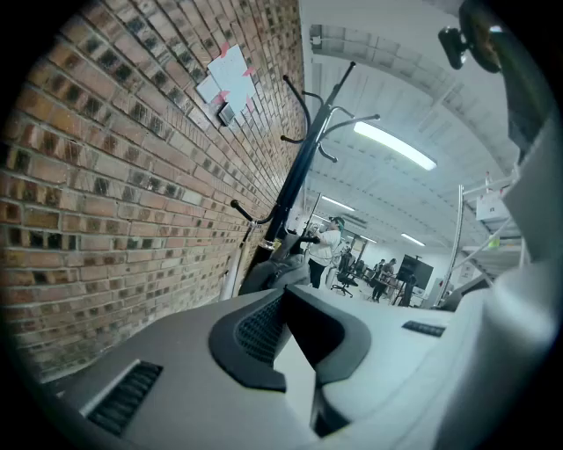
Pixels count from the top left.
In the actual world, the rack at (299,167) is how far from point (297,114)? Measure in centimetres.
Somewhere around 128.8 centimetres.
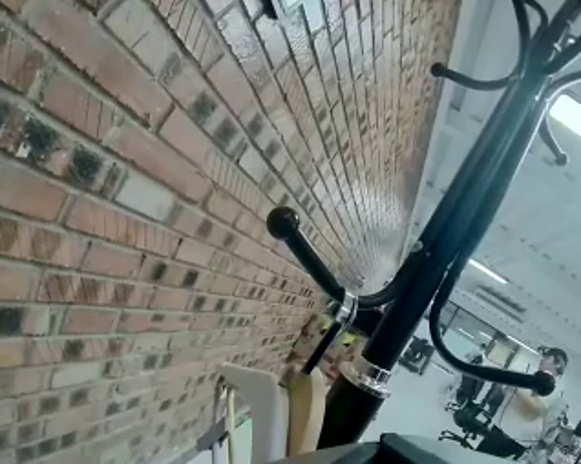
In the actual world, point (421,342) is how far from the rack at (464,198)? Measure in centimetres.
Somewhere around 597.4 centimetres.
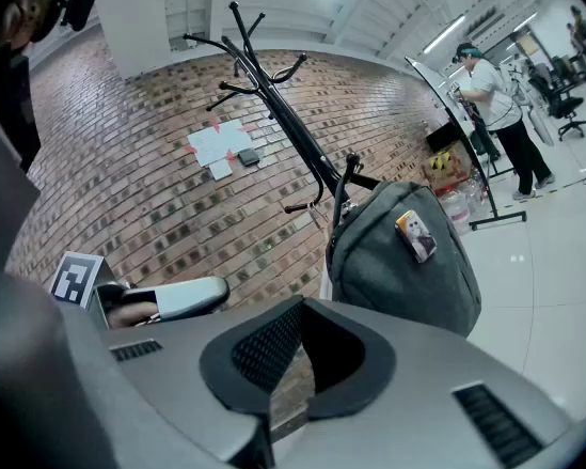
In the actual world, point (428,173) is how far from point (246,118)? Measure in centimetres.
Somewhere around 165.9 centimetres.
